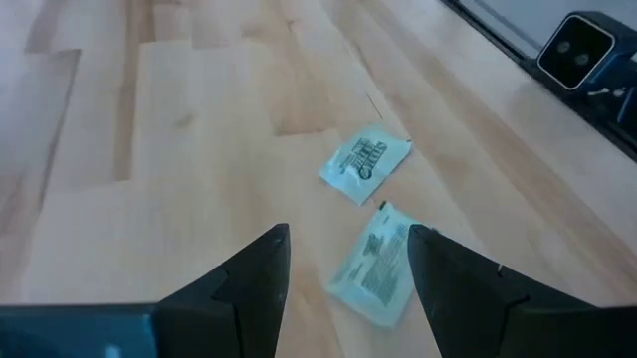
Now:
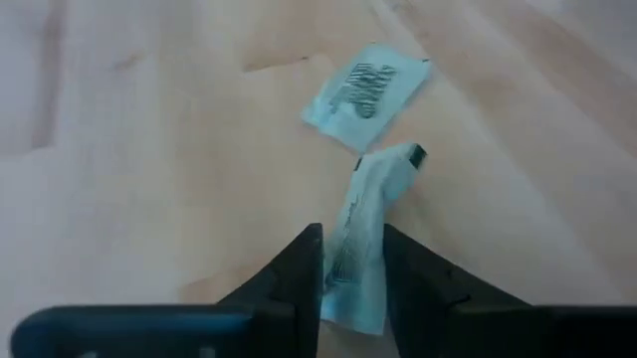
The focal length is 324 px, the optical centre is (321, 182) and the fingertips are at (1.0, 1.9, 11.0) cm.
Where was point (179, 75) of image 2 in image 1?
[225, 133]
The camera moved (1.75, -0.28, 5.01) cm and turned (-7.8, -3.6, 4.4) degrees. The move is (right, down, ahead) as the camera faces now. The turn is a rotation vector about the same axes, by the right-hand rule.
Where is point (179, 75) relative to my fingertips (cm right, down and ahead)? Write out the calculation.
In image 1: (225, 133)
Lens distortion: small
Corrected for the turn = (225, 133) rotated by (7.8, 3.6, -4.4) degrees = (239, 95)
Parallax in x = 239 - 179 = 60 px
Pixels from centre = 239 - 321 = -82 px
Depth = (focal length · move right - pixels from centre · move ahead) / parallax = (324 · 1.75 - (-82) · 5.01) / 60 = (567 - (-410.82)) / 60 = 977.82 / 60 = 16.3 cm
Right of the camera = (x - centre x) · depth / focal length = (179 - 321) · 16.3 / 324 = -7.1 cm
Down from the camera = (y - centre y) · depth / focal length = (75 - 182) · 16.3 / 324 = -5.4 cm
From the fingertips = (right, down, depth) - fingertips = (-7.1, -5.4, 16.3) - (1.0, 1.9, 11.0) = (-8.1, -7.3, 5.3) cm
Would the fingertips close on that exact spot? no
